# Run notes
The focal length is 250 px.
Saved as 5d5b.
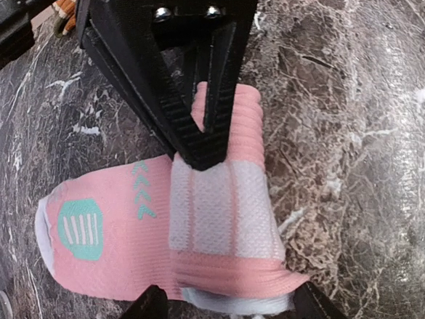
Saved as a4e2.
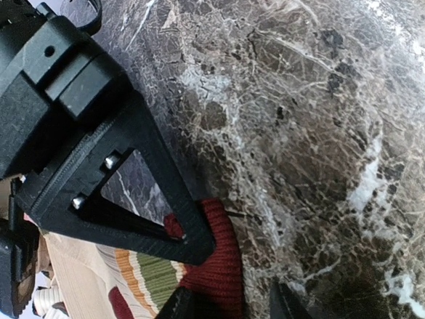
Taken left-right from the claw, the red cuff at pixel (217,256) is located 0.007 meters left.
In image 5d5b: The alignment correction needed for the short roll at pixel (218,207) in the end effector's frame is 0.006 meters left and 0.034 meters up.
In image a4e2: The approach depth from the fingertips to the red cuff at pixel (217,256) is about 0.022 meters.
